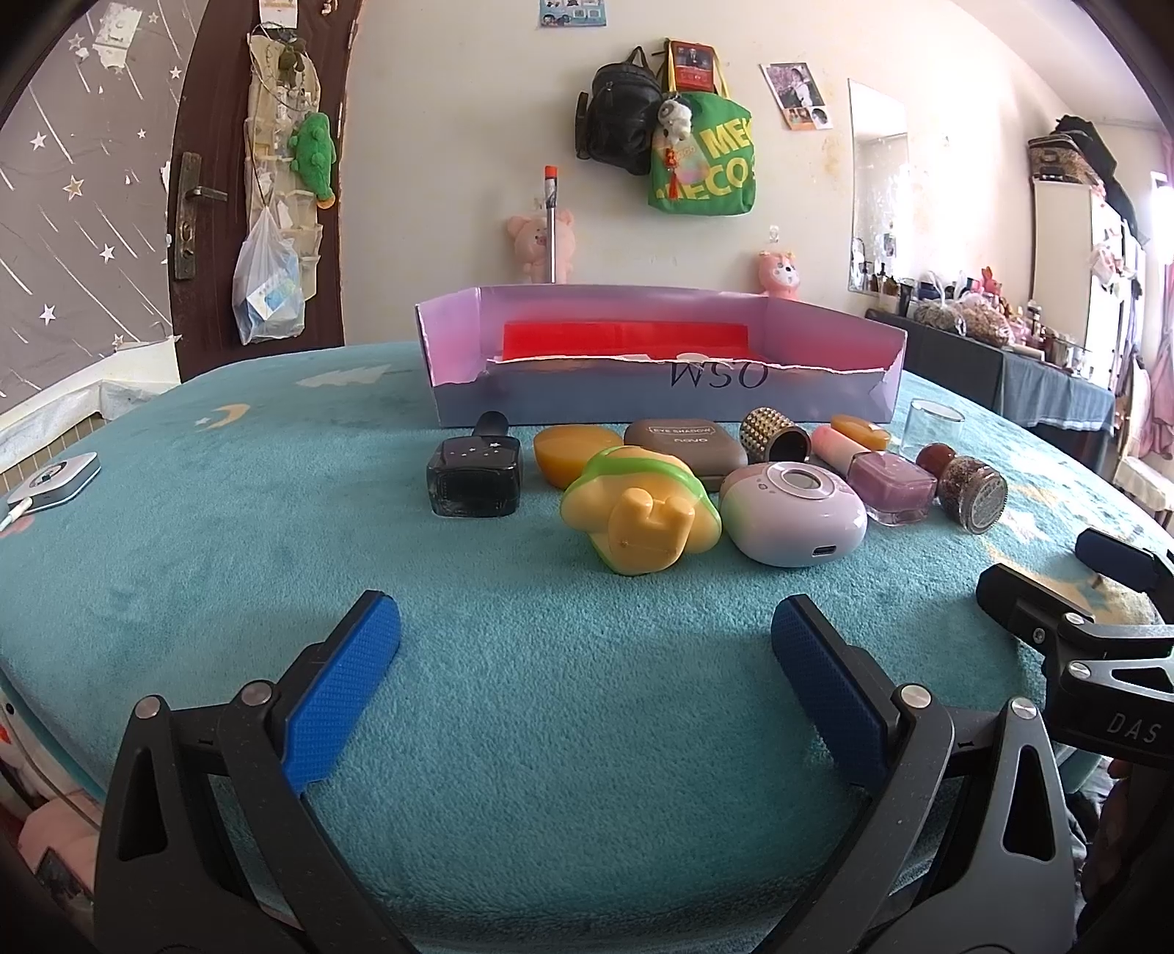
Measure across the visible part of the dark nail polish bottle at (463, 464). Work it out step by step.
Actual size: about 3.4 cm
Opposite edges: (428, 464), (520, 464)
Apparent size = 520 - 428 = 92 px
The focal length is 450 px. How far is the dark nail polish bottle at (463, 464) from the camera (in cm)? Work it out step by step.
Distance = focal length * actual size / apparent size = 450 * 3.4 / 92 = 16.6 cm
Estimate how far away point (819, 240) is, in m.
1.263
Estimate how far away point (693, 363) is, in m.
0.225
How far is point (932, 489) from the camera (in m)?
0.153
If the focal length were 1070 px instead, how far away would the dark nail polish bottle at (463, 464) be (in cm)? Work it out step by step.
Distance = focal length * actual size / apparent size = 1070 * 3.4 / 92 = 39.5 cm
